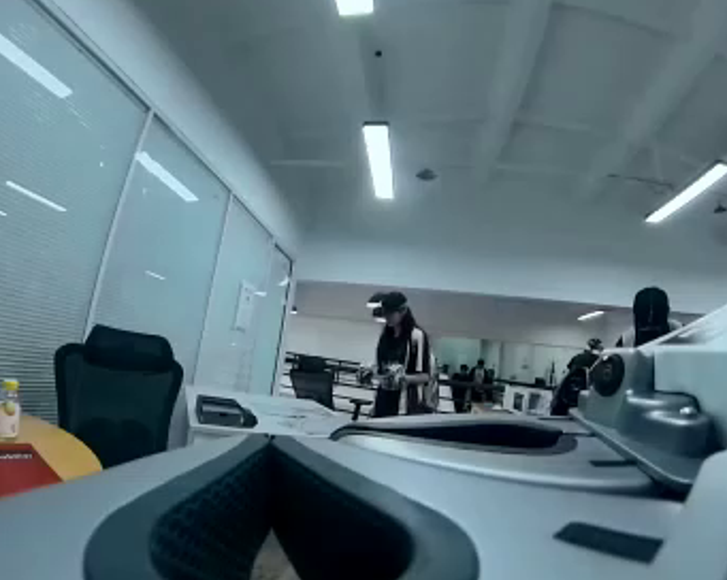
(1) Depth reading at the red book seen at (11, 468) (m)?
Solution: Somewhere near 0.34 meters.
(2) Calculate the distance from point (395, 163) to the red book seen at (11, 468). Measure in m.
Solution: I get 4.26 meters.
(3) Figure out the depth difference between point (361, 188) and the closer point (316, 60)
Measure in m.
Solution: Approximately 1.91 meters.
